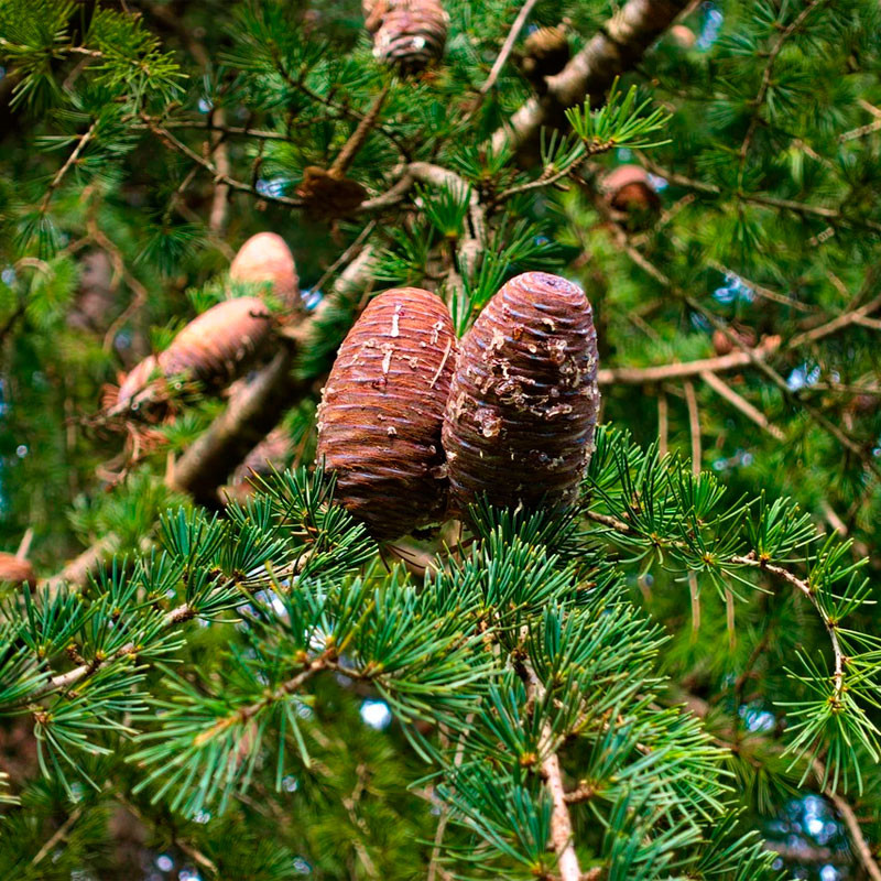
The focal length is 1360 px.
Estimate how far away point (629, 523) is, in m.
0.479
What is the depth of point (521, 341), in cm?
44.1
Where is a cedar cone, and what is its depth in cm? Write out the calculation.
Position in the image: (390, 413)
Edge pixels: (379, 536), (401, 287)
Size in pixels = √((401 - 379)² + (536 - 287)²) = 250 px
Real size ≈ 8.8 cm
Distance = focal length × real size / size in pixels = 1360 × 8.8 / 250 = 47.9 cm
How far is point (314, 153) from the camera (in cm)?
66.3
